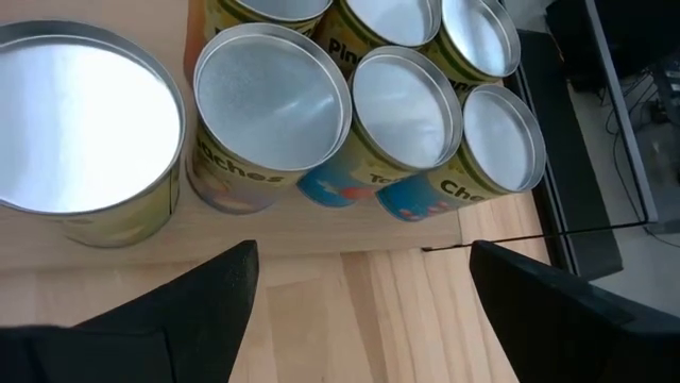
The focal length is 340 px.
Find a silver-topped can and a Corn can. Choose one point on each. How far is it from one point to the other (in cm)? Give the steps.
Silver-topped can: pixel (494, 168), depth ≈ 19.4 cm
Corn can: pixel (473, 52), depth ≈ 21.1 cm
Gap across the image ≈ 7.3 cm
Depth gap = 21.1 - 19.4 = 1.7 cm
Straight-line distance = √(gap across the image² + depth gap²) = √(7.3² + 1.7²) = 7.5 cm
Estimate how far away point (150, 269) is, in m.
0.235
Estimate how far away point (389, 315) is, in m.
0.308
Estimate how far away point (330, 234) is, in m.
0.251
